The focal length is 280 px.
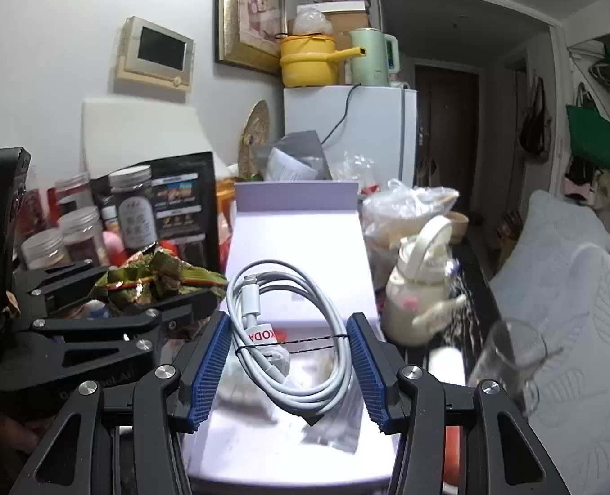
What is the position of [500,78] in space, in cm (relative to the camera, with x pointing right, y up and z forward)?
(232.4, 193.7, 217.4)

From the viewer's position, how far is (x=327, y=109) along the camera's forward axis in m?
0.942

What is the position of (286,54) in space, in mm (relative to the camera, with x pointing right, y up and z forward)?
(-61, 735, 867)

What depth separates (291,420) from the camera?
0.283 metres

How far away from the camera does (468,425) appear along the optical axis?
0.200 feet

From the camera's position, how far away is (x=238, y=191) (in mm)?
482

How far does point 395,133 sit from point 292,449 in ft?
3.222

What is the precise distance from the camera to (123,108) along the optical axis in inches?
16.93

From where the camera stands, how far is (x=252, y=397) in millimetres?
265

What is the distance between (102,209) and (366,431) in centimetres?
51.4

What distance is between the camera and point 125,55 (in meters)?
0.371

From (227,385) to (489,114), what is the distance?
12.655 feet

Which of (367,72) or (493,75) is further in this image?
(493,75)

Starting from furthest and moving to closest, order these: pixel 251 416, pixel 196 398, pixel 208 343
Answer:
pixel 251 416
pixel 208 343
pixel 196 398

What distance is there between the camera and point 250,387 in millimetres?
272

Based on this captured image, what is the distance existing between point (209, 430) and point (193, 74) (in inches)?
31.23

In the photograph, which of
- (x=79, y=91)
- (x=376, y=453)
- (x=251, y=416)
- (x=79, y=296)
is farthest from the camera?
(x=79, y=91)

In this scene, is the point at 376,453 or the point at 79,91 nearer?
the point at 376,453

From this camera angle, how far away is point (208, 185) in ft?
1.401

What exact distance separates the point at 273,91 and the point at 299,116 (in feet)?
0.654

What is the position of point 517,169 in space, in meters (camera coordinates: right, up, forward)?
(2.187, 0.784, 2.146)

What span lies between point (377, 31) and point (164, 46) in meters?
0.764
